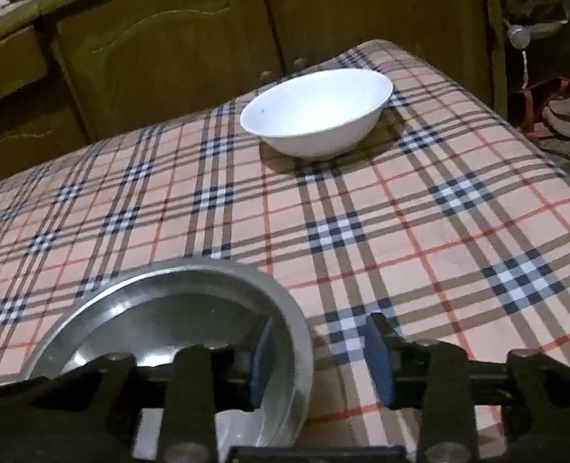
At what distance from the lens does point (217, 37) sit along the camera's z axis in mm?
675

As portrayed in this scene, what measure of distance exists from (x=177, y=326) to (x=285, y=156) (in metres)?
0.26

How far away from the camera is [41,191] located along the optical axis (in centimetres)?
53.5

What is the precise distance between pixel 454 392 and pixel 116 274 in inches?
12.95

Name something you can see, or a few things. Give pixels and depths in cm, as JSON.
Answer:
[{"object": "brown wooden cabinets", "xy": [171, 54], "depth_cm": 68.8}]

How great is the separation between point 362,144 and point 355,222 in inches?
4.84

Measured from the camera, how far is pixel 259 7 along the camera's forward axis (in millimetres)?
651

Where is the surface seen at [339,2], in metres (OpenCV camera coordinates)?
(0.082, -0.367, 0.647)

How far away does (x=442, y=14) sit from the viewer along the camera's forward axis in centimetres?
65.9

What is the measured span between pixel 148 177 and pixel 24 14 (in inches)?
18.20

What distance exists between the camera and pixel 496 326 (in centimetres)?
22.0

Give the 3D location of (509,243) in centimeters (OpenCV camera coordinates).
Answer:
(14.3, 0.8, 26.1)

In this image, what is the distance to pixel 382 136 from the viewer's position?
1.388 ft

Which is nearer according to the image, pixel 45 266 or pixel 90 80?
pixel 45 266

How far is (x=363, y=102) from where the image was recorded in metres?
0.43

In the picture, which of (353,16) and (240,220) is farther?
(353,16)

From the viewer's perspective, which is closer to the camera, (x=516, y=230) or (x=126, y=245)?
(x=516, y=230)

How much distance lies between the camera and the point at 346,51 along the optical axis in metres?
0.67
